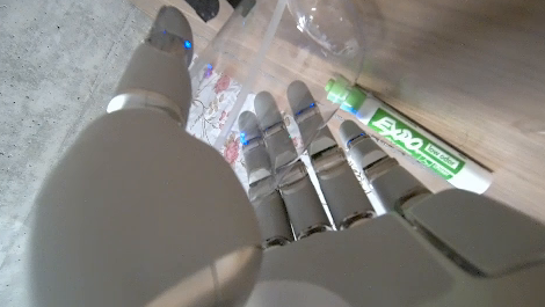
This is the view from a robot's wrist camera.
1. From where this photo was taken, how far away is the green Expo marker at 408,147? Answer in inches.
Approximately 7.1 in.
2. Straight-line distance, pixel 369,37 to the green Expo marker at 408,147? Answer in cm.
It's about 8.4 cm.
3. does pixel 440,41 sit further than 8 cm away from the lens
yes
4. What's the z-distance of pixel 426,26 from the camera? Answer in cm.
Looks like 9.9 cm.
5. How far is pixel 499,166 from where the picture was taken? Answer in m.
The camera is 0.156 m from pixel 499,166.
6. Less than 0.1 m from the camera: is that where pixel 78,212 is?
yes
